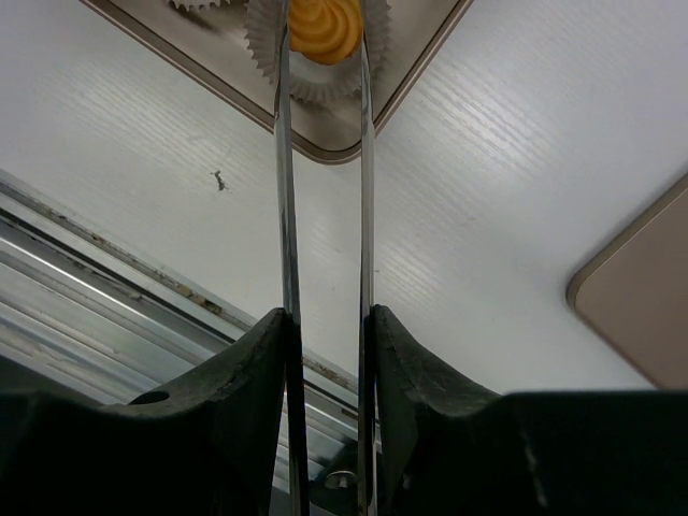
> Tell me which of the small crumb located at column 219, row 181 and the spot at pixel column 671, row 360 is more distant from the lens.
It's the spot at pixel column 671, row 360.
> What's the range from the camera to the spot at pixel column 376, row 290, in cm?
Approximately 28.9 cm.
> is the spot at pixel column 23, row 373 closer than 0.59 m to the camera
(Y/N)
Y
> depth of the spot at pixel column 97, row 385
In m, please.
0.315 m.
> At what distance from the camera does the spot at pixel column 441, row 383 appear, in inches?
About 3.2 in.
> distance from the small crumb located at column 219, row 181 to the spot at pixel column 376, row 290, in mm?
It's about 123 mm.
